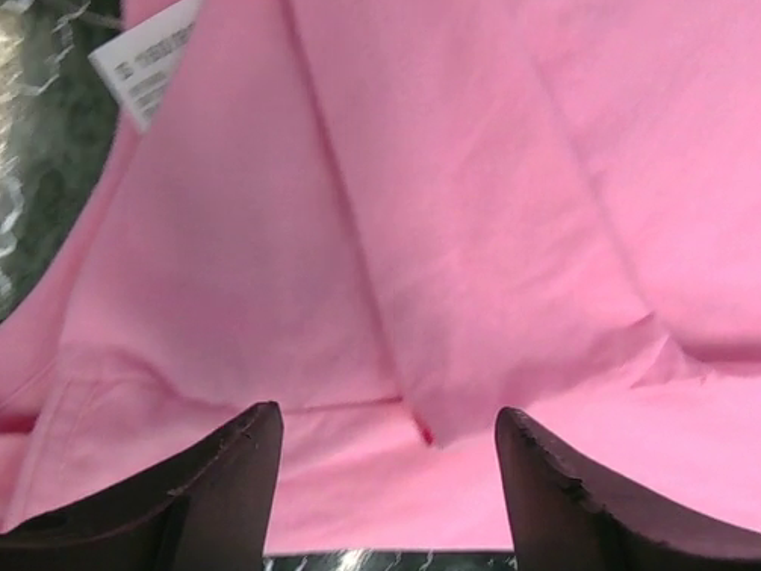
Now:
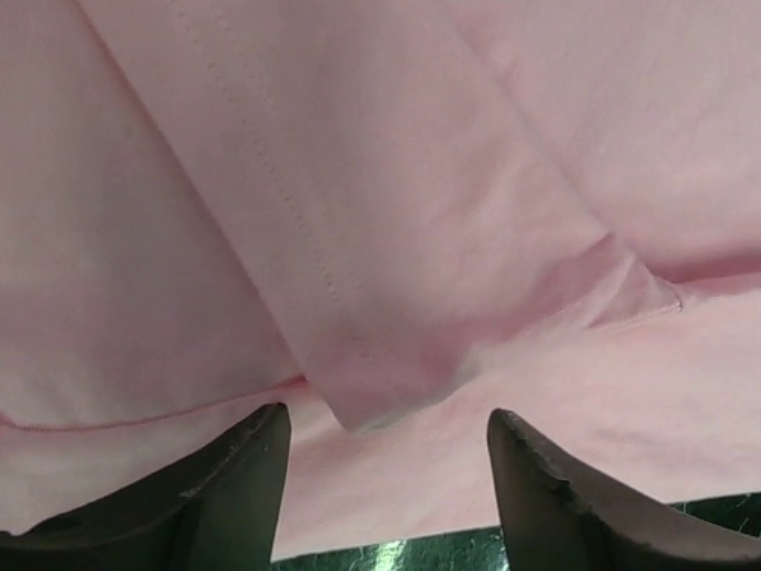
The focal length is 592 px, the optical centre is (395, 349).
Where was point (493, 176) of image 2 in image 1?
[572, 255]
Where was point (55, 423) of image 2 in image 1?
[210, 401]
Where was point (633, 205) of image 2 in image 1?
[674, 293]
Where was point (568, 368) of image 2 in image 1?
[599, 421]
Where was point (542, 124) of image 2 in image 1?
[616, 221]
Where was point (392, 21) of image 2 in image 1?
[522, 130]
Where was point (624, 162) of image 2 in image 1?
[672, 259]
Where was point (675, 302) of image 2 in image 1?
[698, 376]
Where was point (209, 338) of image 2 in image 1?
[333, 351]
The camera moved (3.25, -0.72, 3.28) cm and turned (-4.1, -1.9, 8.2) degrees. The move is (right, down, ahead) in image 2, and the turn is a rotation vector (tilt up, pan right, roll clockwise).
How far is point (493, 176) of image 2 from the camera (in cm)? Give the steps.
Same point in image 1: (572, 255)
Lens distortion: small
Without the rotation = (572, 255) rotated by (4.1, 1.9, -8.2) degrees = (578, 183)
Disparity in x = 578 - 493 = 85 px
Pixels from centre = 578 - 395 = 183 px
Depth = (focal length · move right - pixels from centre · move ahead) / disparity = (592 · 3.25 - 183 · 3.28) / 85 = (1924 - 600.24) / 85 = 1323.76 / 85 = 15.6 cm
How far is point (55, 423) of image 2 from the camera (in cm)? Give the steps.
Same point in image 1: (210, 401)
Lens distortion: small
Without the rotation = (210, 401) rotated by (4.1, 1.9, -8.2) degrees = (238, 382)
Disparity in x = 238 - 55 = 183 px
Pixels from centre = 238 - 395 = -157 px
Depth = (focal length · move right - pixels from centre · move ahead) / disparity = (592 · 3.25 - (-157) · 3.28) / 183 = (1924 - (-514.96)) / 183 = 2438.96 / 183 = 13.3 cm
